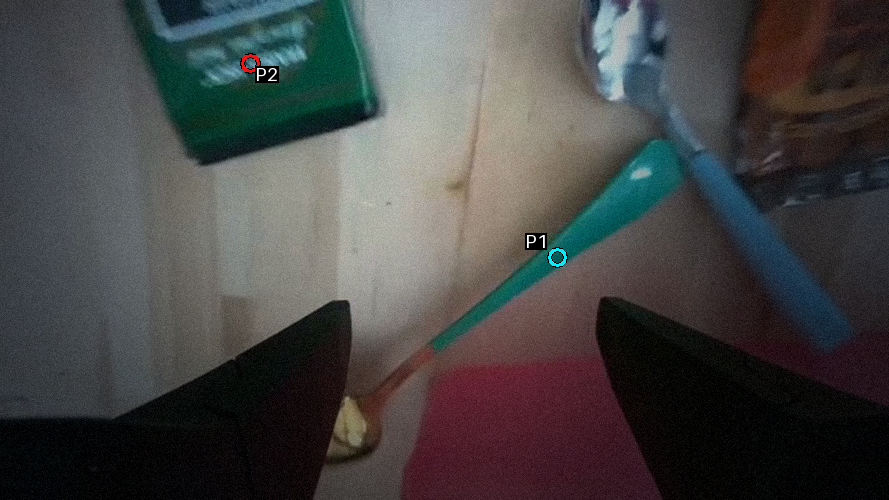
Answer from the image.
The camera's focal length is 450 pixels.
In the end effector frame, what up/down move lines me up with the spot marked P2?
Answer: up: 5.9 cm
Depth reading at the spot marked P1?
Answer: roughly 15.9 cm
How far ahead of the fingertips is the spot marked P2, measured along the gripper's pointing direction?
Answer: roughly 3.3 cm
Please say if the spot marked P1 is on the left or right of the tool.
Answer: right
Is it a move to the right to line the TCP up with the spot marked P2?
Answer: no
